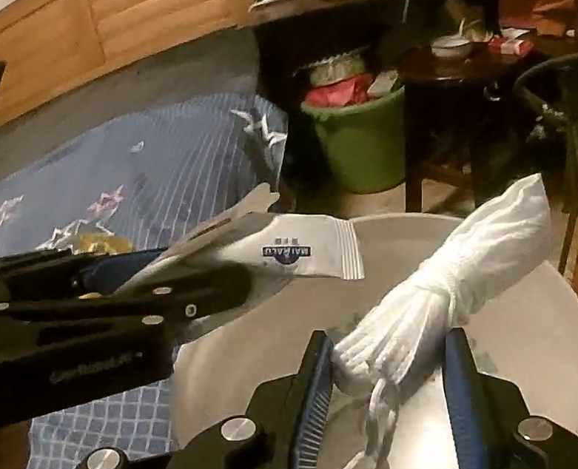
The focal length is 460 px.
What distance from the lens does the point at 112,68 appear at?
208.6 centimetres

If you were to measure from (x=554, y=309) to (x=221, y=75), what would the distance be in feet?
4.088

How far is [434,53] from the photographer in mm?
1081

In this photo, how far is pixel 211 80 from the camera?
1.309 metres

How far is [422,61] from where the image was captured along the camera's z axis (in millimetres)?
1089

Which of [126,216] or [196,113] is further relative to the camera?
[196,113]

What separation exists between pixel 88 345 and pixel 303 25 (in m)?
1.554

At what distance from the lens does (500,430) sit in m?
0.076

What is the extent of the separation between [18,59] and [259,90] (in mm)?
1747

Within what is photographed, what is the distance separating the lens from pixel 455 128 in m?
1.339

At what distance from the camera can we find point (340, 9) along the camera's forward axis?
4.569 feet

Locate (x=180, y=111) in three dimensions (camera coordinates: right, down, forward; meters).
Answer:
(-0.249, -0.268, 0.970)

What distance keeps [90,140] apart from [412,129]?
0.985m

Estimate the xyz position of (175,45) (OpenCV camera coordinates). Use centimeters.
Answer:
(-58.1, -88.9, 201.4)

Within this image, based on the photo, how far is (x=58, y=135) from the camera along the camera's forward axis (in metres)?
1.387

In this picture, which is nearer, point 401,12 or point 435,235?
point 435,235

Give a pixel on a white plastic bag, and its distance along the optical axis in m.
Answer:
(431, 300), 0.120 m

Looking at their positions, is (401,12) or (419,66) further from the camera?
(401,12)
